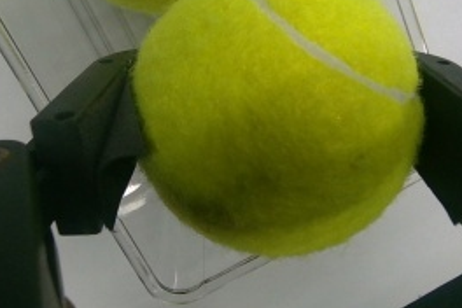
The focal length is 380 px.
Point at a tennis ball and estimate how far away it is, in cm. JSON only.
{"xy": [275, 74], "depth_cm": 7.0}
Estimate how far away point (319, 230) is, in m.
0.077
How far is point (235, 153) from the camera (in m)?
0.073
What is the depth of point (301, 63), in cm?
7.1
